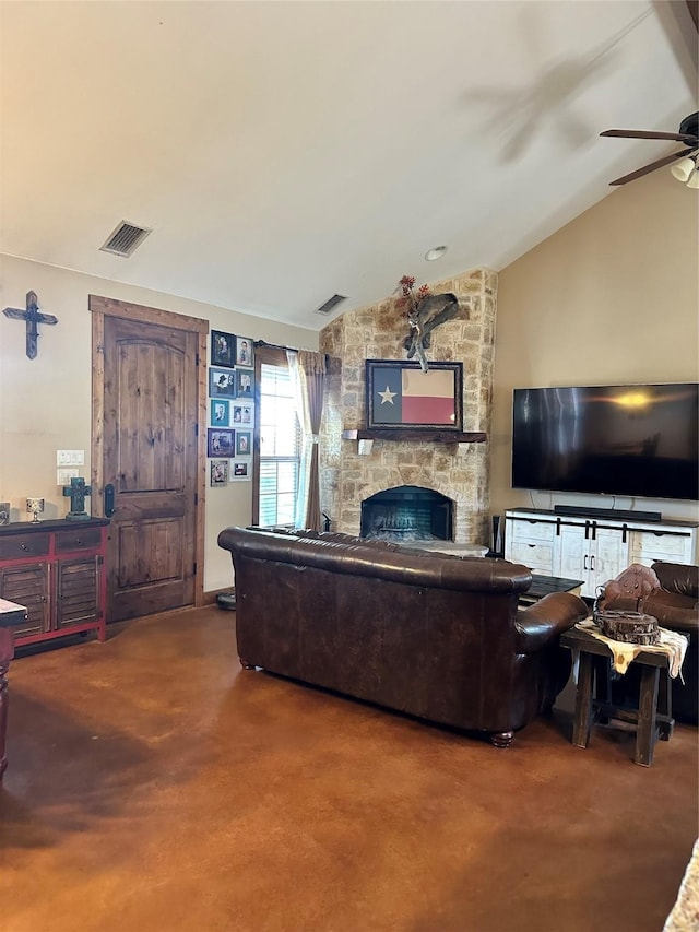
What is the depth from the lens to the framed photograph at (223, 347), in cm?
566.4
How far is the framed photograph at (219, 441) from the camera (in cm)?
566.4
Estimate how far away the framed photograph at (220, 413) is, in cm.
566.0
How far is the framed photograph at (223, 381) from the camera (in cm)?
565.2
